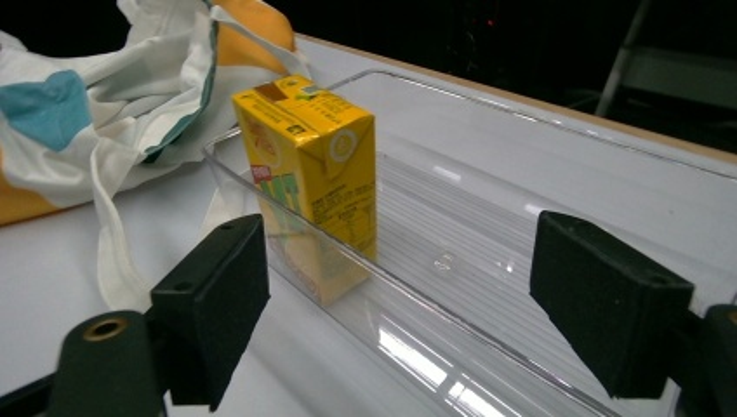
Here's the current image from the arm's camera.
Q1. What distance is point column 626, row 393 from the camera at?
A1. about 6.9cm

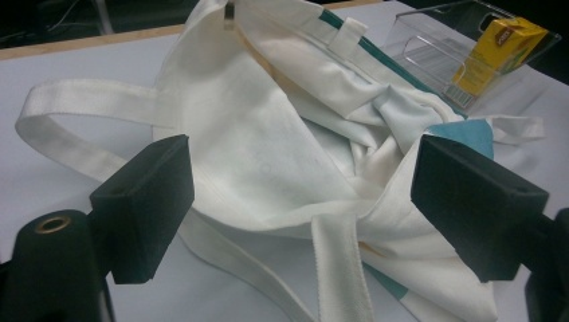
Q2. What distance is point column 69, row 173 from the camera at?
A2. about 24.4cm

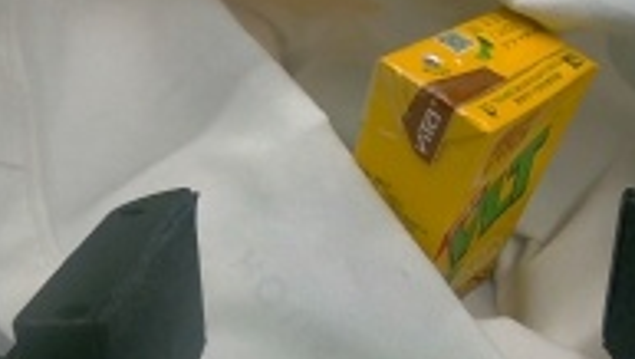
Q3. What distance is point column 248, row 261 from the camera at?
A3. about 22.3cm

